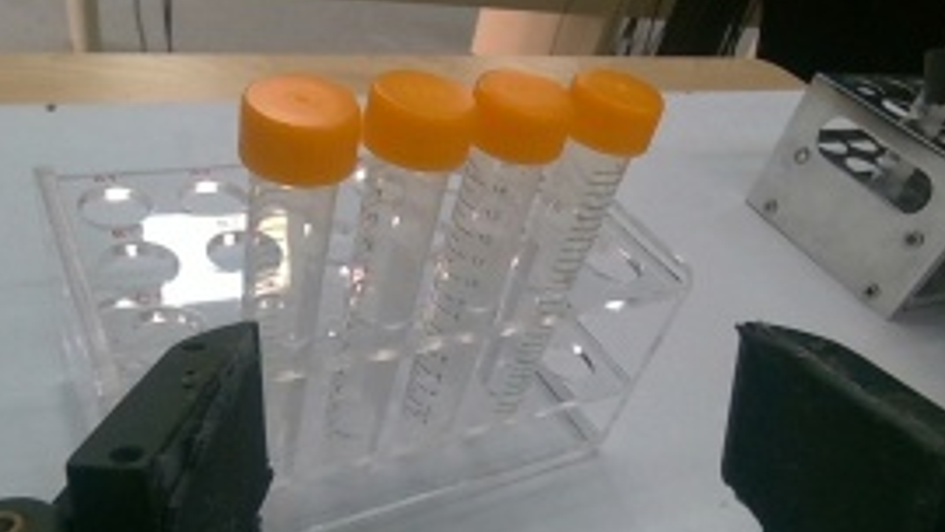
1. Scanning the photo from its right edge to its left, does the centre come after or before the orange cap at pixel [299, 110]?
before
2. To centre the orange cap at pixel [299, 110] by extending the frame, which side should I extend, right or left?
left
